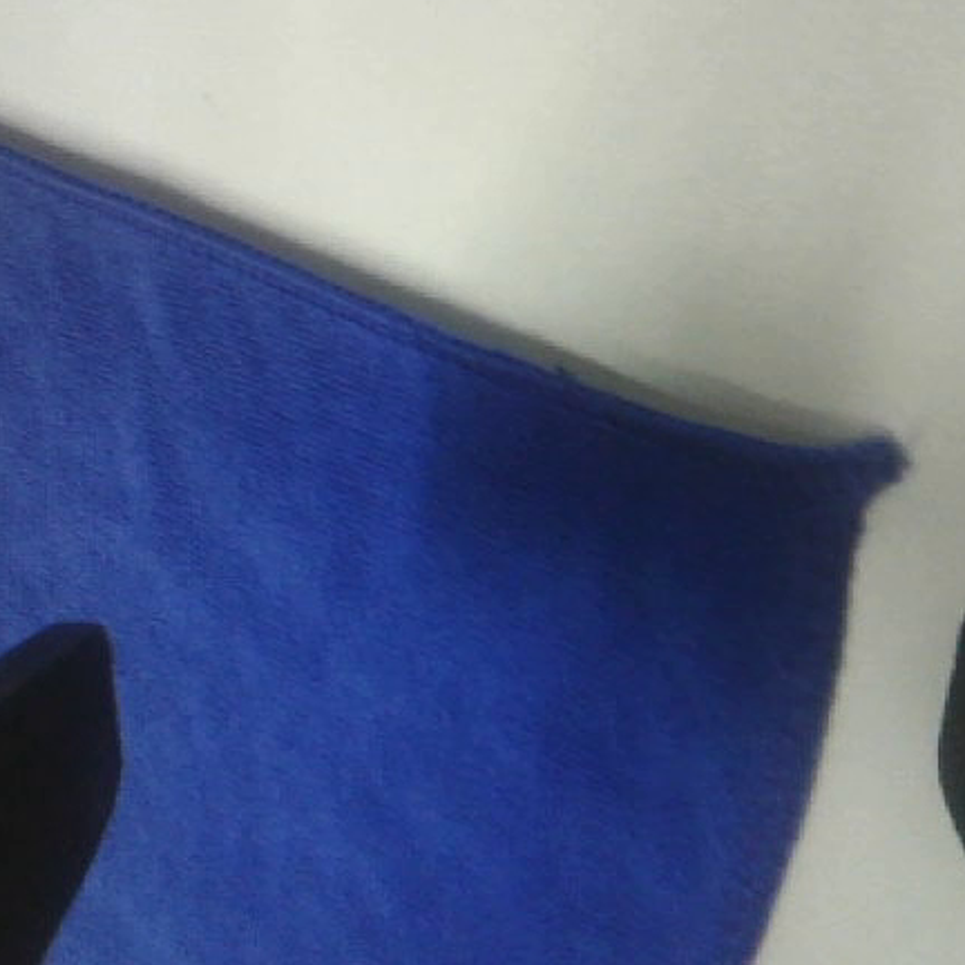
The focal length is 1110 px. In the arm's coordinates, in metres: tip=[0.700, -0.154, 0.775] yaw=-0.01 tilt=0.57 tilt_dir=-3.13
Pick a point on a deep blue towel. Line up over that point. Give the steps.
Deep blue towel: at (474, 631)
Spot straight below the gripper: (649, 579)
Error right in the picture ≈ -0.026 m
Error up in the picture ≈ -0.015 m
Picture right, in the arm's axes = (cos(yaw), sin(yaw)) = (cos(-0.01), sin(-0.01)) = (1.000, -0.010)
Picture up, in the arm's axes = (-sin(yaw), cos(yaw)) = (0.010, 1.000)
Move = error right × picture right + error up × picture up = -0.026 × (1.000, -0.010) + (-0.015) × (0.010, 1.000) = (-0.026, -0.015) m
New position = tip + move = (0.700, -0.154) + (-0.026, -0.015) = (0.674, -0.169) m
Length of the move = √((-0.026)² + (-0.015)²) = 0.030 m
Lined up already (within 0.02 m)? 0.030 ≥ 0.02, so no
